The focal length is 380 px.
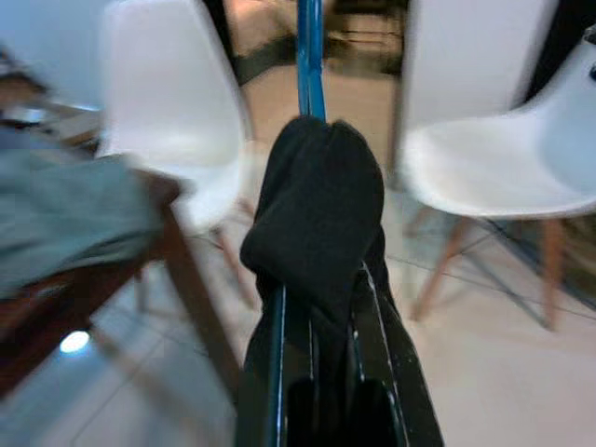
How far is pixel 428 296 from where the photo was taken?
39.49 inches

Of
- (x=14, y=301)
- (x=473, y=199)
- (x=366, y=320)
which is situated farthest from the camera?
(x=473, y=199)

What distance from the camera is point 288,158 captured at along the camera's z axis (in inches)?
3.59

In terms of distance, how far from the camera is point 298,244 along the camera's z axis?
7.9cm

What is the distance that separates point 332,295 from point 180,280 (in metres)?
0.52

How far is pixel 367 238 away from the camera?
3.42 inches

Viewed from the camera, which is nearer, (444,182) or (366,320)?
(366,320)

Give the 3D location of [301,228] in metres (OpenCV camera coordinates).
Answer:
(0.001, 0.001, 0.081)

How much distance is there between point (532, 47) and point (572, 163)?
0.36 meters

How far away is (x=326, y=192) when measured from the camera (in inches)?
3.43

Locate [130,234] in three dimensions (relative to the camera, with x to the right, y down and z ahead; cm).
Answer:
(-18.4, 1.2, 41.6)

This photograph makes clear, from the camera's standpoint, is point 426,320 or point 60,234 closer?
point 60,234

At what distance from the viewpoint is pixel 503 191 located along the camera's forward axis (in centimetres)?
84.9

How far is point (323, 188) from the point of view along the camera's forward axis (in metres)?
0.09

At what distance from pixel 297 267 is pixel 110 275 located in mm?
404

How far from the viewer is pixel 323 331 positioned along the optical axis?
71 millimetres

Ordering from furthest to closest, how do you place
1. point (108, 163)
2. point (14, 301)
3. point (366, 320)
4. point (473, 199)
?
point (473, 199), point (108, 163), point (14, 301), point (366, 320)

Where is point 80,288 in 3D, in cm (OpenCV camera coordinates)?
(-22.4, 6.7, 38.9)

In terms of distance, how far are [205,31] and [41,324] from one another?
851 millimetres

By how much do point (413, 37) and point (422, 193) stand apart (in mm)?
557

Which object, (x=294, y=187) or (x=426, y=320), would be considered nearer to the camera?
(x=294, y=187)

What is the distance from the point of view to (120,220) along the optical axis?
0.41 metres
